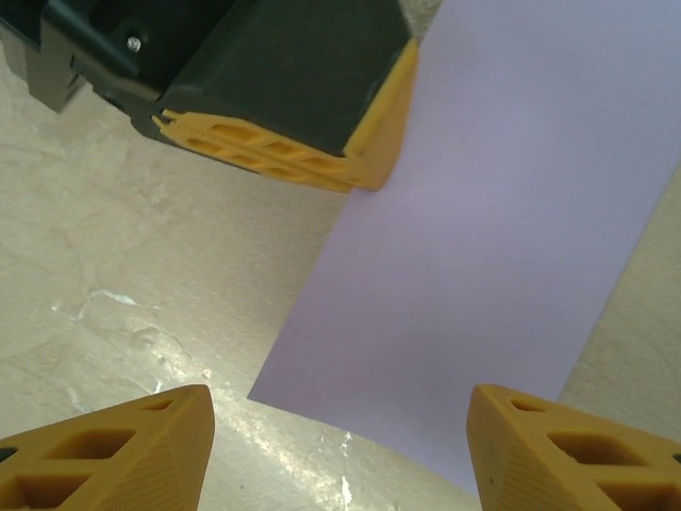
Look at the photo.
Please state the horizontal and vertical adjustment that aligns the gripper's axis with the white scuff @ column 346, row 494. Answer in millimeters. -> 2 millimeters right, then 74 millimeters down
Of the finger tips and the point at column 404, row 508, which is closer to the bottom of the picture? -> The point at column 404, row 508
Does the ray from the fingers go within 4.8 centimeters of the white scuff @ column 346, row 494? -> No
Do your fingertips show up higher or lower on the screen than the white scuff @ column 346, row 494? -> Higher
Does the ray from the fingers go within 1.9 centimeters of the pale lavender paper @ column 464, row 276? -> No
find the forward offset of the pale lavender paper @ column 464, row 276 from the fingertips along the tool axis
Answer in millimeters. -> 64 millimeters
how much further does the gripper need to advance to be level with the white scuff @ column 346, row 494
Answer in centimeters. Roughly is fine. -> 3 centimeters
